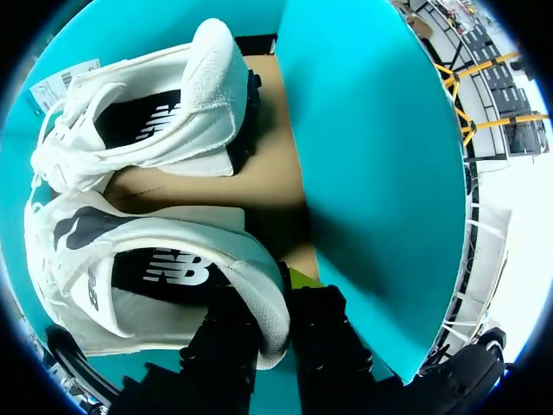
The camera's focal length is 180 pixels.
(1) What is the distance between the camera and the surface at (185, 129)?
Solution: 8.0 cm
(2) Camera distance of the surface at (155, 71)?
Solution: 8.4 cm
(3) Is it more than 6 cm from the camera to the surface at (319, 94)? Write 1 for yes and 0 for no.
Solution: 1
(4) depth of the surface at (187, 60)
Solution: 8.1 cm
